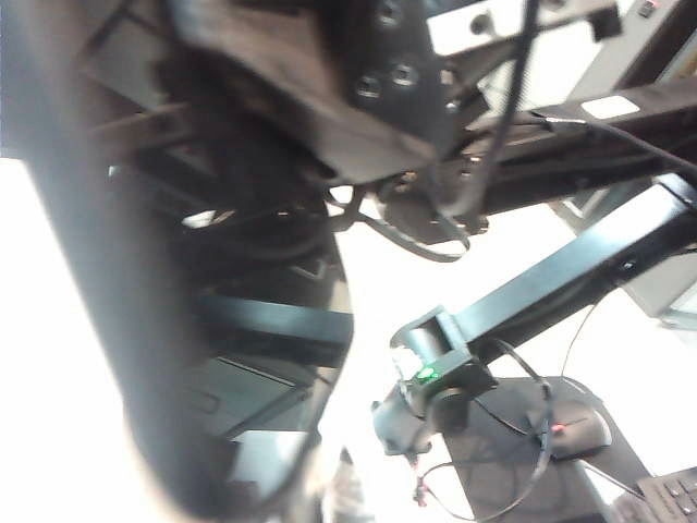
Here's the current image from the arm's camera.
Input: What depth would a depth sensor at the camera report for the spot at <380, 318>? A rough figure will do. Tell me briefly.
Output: Roughly 64cm.
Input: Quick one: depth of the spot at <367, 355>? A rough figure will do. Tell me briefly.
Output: Around 57cm.
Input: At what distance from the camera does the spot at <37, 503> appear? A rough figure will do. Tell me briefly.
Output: 32cm or so.
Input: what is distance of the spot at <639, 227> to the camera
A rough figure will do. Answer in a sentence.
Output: I'd say 40cm.
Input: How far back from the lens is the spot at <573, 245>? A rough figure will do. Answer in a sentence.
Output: Its depth is about 42cm.
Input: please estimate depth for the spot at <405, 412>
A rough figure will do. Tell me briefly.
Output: Maybe 46cm.
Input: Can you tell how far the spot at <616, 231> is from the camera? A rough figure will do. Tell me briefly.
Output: Maybe 41cm.
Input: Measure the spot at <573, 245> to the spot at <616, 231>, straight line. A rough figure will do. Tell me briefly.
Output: About 4cm, straight-line.
